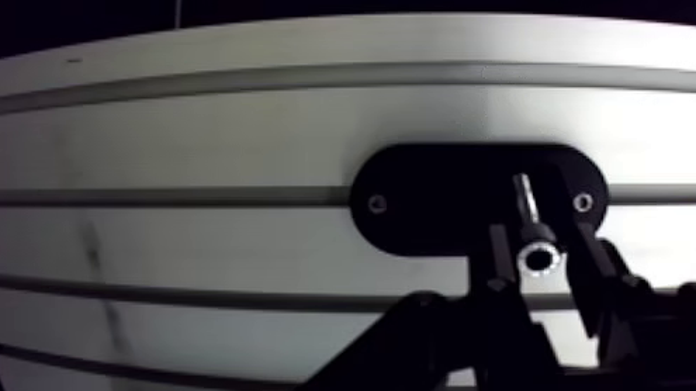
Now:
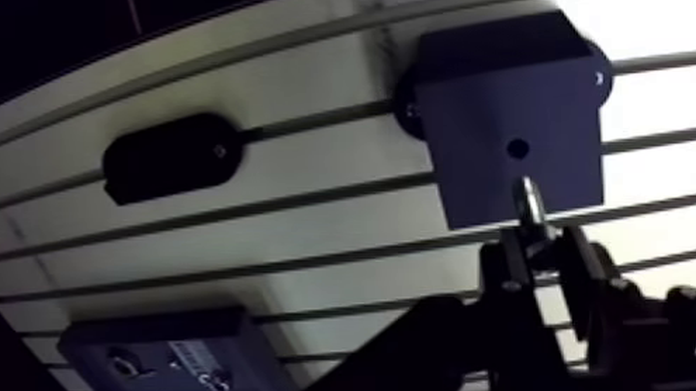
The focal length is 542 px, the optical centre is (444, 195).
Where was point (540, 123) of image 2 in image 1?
out of view
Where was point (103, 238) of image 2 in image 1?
[260, 305]
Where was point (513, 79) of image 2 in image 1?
out of view
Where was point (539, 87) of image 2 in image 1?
out of view
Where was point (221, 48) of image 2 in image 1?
[632, 63]
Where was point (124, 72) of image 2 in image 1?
[464, 45]
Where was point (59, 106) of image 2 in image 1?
[303, 62]
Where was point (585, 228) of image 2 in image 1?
out of view
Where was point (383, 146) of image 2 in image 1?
out of view
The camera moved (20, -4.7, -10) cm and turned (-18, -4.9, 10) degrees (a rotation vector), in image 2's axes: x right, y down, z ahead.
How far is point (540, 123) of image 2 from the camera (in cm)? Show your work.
Match in image 1: out of view, so can't triangulate
Depth by eye ≈ 22.2 cm
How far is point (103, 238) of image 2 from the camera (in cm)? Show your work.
Match in image 1: (260, 305)
Lens distortion: too large to triangulate
Depth by eye ≈ 35.3 cm
